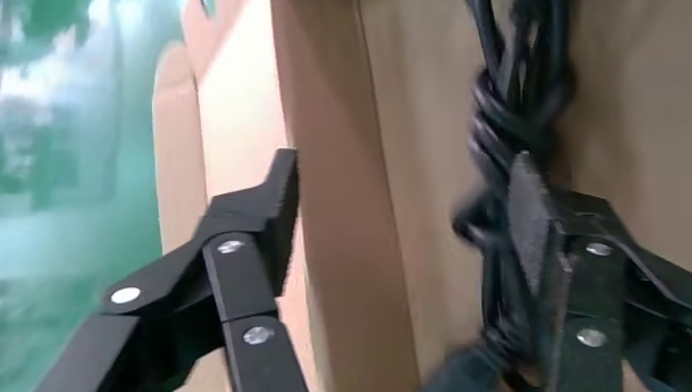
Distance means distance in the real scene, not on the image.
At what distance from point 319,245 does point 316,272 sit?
13mm

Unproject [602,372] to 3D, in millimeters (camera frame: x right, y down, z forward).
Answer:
(39, 27, 88)

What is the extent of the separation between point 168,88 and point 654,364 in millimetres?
417

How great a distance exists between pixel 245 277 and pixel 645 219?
14.6 cm

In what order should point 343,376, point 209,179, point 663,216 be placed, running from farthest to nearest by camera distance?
point 209,179 → point 343,376 → point 663,216

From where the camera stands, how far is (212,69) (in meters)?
0.381

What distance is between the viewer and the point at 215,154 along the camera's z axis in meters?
0.391

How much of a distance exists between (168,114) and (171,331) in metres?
0.368

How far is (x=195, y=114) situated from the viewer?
0.428 metres

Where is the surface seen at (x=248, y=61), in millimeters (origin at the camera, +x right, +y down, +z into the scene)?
(-55, -76, 322)

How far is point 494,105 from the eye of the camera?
20.5cm

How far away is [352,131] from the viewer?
11.74 inches

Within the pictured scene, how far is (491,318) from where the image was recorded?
0.741ft

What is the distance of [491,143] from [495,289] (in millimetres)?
58

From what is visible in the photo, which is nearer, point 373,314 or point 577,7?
point 577,7

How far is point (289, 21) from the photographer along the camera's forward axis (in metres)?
0.290

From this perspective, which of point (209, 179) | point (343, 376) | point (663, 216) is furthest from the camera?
point (209, 179)

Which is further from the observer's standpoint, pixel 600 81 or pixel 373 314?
pixel 373 314

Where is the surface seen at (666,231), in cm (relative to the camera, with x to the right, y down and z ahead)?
(10.7, 1.2, 18.9)

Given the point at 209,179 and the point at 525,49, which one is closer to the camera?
the point at 525,49

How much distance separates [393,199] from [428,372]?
86 mm

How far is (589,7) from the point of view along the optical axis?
20.4cm

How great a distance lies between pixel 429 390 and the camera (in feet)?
0.799
